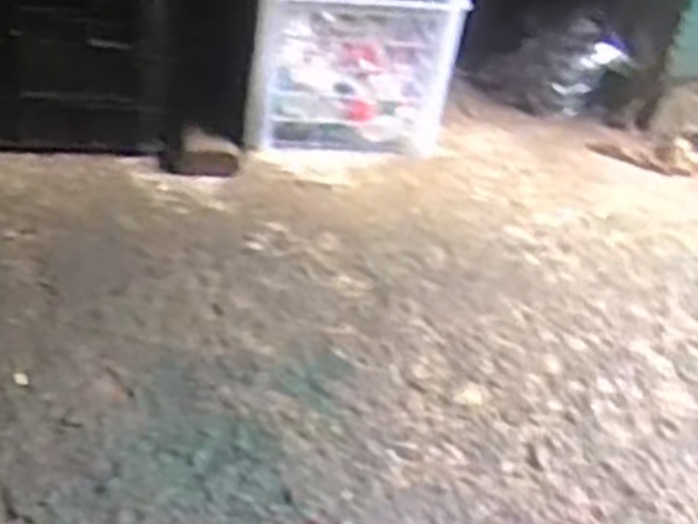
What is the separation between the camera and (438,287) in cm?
142.2

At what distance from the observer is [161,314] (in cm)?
131.2

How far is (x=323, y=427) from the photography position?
119.4 cm

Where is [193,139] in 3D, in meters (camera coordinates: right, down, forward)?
(-0.235, -0.186, 1.540)

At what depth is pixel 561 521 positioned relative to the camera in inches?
44.55

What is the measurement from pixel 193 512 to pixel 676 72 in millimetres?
1207

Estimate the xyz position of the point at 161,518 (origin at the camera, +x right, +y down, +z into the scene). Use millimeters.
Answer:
(-196, 269, 1053)

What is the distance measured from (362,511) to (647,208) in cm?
78.0

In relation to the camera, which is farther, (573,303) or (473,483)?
(573,303)

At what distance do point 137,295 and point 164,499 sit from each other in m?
0.34

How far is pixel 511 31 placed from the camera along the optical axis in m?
2.01

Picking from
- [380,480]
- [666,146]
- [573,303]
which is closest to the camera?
[380,480]

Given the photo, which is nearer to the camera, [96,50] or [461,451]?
[461,451]

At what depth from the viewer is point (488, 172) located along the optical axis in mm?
1713

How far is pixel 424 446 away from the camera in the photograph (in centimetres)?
119.6

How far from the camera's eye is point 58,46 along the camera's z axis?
149.0cm

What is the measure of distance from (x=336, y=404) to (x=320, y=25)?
675mm

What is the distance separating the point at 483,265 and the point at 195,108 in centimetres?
48.0

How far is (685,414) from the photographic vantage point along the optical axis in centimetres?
130.5

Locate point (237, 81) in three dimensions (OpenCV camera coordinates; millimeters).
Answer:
(-162, -262, 1492)

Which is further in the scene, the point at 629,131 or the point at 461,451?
the point at 629,131

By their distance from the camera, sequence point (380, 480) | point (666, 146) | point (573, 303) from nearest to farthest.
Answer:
point (380, 480) → point (573, 303) → point (666, 146)

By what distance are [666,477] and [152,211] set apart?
76.7cm
